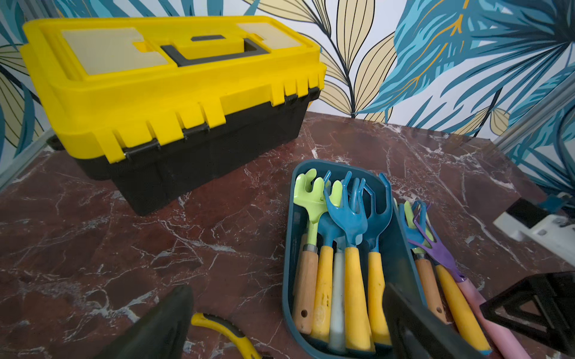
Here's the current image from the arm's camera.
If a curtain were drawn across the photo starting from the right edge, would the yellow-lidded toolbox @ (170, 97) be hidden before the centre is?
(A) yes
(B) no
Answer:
(B) no
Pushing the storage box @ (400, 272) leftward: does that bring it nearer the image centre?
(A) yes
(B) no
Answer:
(A) yes
